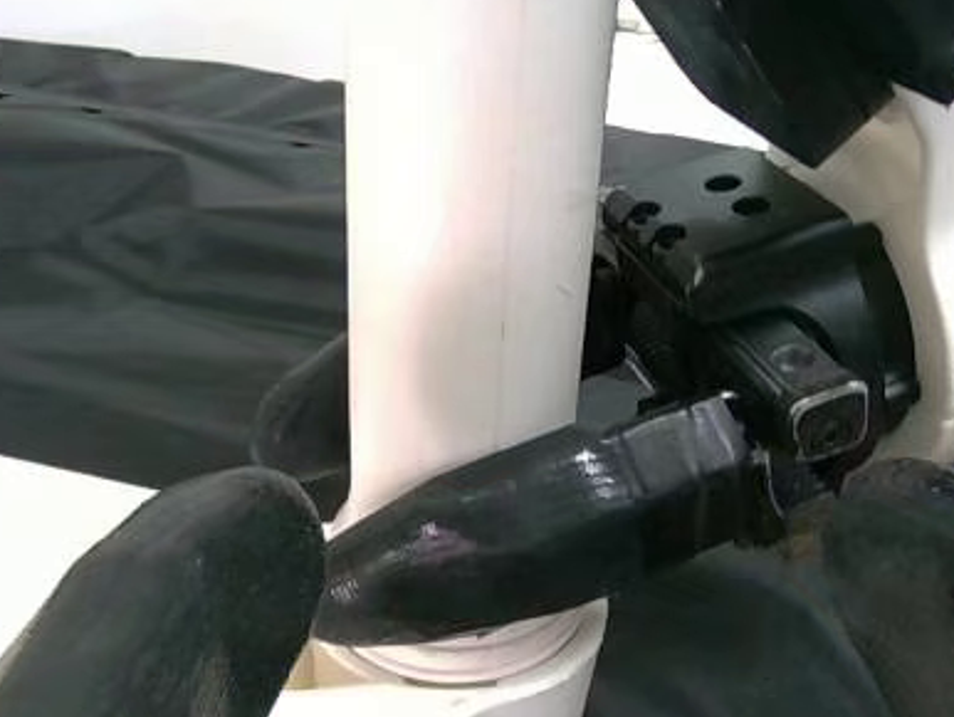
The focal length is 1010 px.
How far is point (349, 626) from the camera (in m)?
0.146
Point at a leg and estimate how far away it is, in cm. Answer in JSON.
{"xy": [478, 189], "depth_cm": 14.1}
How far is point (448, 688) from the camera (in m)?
0.170
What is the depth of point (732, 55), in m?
0.132
